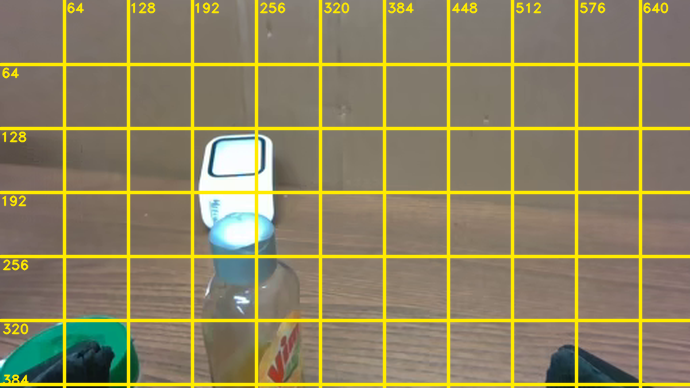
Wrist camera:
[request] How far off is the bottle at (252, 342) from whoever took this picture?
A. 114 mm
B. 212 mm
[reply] B
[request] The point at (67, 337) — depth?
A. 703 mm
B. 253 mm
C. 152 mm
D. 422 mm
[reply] B
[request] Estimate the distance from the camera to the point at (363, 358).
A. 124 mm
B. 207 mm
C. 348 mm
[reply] C
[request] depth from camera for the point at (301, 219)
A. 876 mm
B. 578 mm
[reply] B
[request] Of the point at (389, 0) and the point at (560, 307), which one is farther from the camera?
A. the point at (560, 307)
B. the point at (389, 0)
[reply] B
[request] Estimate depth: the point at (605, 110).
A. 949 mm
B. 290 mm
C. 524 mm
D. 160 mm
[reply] C
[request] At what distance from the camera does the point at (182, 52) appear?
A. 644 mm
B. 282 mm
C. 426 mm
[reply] A
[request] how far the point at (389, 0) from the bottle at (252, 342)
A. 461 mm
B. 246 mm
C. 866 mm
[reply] A
